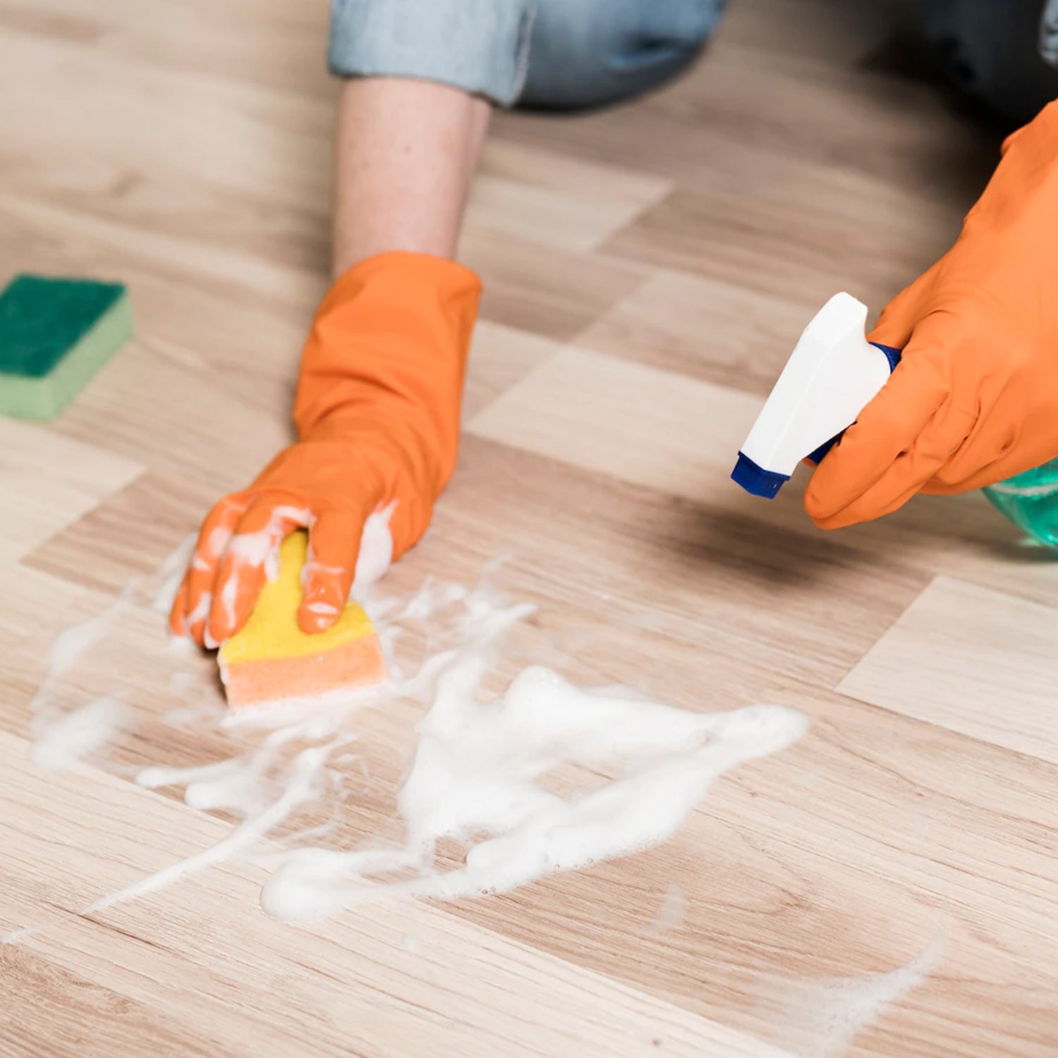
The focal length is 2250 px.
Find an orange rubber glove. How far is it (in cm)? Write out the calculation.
Pixel: (345, 442)
Edges: (218, 642), (456, 264)
Span in pixels = √((456 - 218)² + (642 - 264)²) = 447 px
True span ≈ 21.1 cm
Distance from the camera = focal length · true span / span in pixels = 2250 · 21.1 / 447 = 106.2 cm
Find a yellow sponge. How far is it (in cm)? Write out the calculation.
Pixel: (295, 649)
Edges: (217, 656), (378, 637)
Span in pixels = √((378 - 217)² + (656 - 637)²) = 162 px
True span ≈ 7.0 cm
Distance from the camera = focal length · true span / span in pixels = 2250 · 7.0 / 162 = 97.2 cm
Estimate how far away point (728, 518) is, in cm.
108.6
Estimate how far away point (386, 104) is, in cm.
115.1
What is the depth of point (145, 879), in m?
0.897
